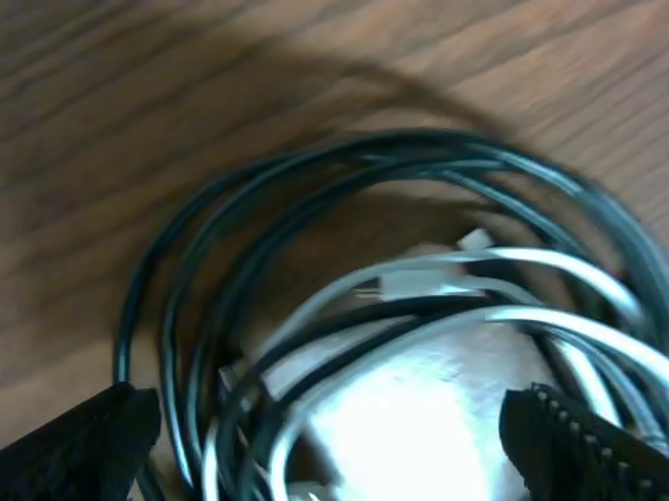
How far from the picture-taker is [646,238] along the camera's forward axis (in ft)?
0.477

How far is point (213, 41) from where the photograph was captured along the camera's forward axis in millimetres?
126

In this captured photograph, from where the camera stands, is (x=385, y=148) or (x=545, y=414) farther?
(x=385, y=148)

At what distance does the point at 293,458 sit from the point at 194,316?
53 mm

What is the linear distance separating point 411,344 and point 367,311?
0.59 inches

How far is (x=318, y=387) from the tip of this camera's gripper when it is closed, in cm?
3.3

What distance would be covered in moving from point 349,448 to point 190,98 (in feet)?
0.374

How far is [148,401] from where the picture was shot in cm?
11.0

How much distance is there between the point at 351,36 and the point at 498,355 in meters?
0.107

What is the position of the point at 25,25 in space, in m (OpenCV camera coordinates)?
(-0.083, -0.060, 0.120)

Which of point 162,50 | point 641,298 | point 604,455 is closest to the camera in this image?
point 604,455

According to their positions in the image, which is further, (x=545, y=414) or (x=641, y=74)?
(x=641, y=74)

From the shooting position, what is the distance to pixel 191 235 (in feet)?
0.421

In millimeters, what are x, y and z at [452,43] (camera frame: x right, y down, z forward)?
(35, -61, 134)

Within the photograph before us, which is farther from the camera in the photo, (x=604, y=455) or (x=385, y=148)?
(x=385, y=148)

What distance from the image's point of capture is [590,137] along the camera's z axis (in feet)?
0.463

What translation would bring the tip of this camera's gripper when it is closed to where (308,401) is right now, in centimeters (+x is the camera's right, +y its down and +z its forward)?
(-0.6, 0.9, 3.2)

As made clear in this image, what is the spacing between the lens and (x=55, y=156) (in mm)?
123

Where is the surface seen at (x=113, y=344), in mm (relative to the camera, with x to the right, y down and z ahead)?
(-63, 27, 128)

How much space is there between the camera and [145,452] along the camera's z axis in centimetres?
10.3

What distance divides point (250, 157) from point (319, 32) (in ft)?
0.135

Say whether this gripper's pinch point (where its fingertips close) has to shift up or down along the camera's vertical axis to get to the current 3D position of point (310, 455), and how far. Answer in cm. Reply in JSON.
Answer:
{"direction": "down", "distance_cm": 2.9}

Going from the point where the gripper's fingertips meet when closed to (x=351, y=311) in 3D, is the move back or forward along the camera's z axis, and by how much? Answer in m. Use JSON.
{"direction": "forward", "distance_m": 0.030}

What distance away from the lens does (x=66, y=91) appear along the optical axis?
122mm

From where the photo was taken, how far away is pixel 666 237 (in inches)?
5.79

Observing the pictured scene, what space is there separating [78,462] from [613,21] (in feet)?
0.588

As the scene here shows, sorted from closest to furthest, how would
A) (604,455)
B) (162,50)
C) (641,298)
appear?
1. (604,455)
2. (162,50)
3. (641,298)
